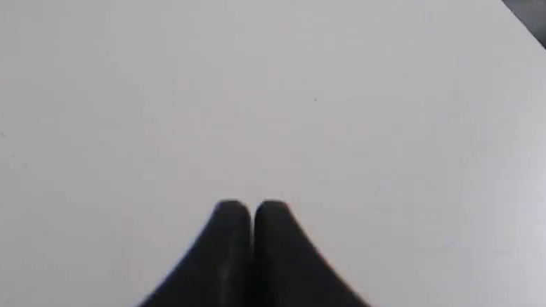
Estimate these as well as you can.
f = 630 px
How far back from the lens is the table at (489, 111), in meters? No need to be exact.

Approximately 0.49 meters.

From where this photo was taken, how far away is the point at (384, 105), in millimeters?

Approximately 478 millimeters.

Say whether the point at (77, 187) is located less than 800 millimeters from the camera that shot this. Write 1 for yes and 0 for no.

1

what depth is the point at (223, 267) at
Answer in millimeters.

Approximately 94 millimeters.

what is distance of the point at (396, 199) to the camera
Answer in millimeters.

Approximately 394 millimeters.

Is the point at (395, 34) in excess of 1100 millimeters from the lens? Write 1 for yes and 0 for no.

0

